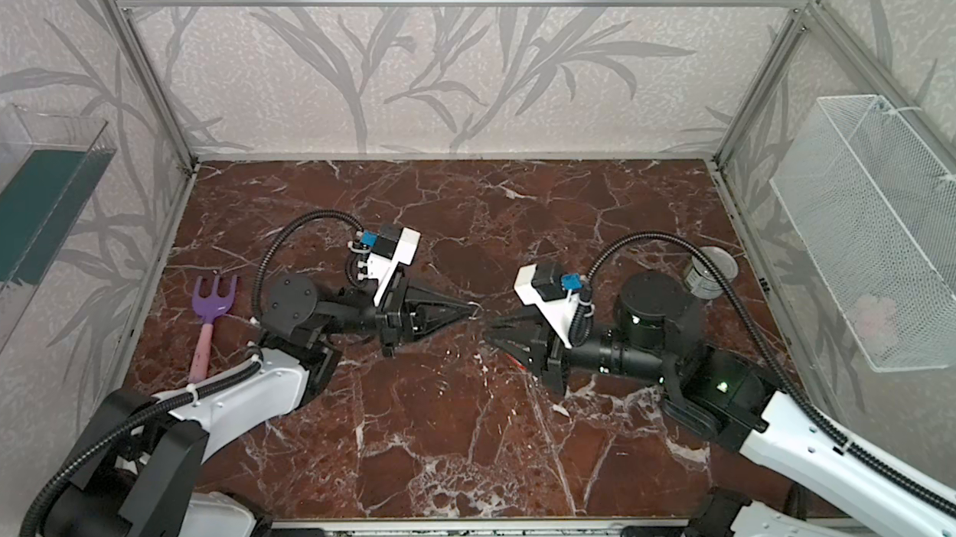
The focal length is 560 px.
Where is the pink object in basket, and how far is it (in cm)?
(872, 315), 75.2 cm
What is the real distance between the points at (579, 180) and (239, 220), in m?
0.710
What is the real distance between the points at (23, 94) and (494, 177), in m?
0.826
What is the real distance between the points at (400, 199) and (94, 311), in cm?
58.2
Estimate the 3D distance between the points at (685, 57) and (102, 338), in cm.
119.4
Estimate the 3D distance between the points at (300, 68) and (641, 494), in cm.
93.2
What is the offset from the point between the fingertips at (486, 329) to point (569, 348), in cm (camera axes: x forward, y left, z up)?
-7.6, -8.0, -0.3
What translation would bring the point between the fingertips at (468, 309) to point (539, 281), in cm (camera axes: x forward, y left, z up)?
-9.6, -6.4, 4.6
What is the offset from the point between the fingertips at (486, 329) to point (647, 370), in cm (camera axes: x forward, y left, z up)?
-9.6, -15.3, -2.1
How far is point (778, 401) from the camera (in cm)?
50.6
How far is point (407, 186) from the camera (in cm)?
119.2
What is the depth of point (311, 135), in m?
1.238
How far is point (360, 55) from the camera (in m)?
1.085
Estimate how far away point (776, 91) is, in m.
1.110
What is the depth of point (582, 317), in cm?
56.9
